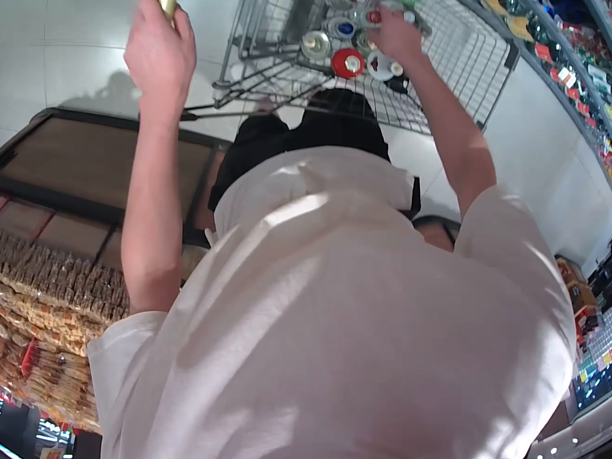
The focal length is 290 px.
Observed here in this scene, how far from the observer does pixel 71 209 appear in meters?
0.777

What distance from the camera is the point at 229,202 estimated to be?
490mm

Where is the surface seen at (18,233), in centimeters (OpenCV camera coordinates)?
(-92.5, 2.7, 57.7)

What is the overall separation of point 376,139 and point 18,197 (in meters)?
1.258

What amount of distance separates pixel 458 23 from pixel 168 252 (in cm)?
103.2

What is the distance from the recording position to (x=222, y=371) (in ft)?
0.686

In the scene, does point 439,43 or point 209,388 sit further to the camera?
point 439,43

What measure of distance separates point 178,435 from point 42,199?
3.537 feet

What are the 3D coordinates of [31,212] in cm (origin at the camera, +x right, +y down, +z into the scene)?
(-96.6, -4.7, 66.6)

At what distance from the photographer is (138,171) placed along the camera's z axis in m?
0.300

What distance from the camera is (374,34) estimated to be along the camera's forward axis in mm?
480

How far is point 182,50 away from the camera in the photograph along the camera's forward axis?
0.277 meters

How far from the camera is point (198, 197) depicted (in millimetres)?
988

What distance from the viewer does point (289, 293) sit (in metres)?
0.254

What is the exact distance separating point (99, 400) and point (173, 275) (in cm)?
19.5

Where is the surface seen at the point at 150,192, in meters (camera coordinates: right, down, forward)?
(-0.183, -0.044, 0.302)

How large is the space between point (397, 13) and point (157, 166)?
21.49 inches

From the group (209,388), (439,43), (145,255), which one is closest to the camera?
(209,388)

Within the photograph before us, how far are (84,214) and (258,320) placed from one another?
3.066ft

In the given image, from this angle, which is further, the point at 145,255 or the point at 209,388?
the point at 145,255

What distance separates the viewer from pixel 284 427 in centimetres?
15.9

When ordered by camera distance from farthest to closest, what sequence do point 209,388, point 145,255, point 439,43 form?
point 439,43, point 145,255, point 209,388
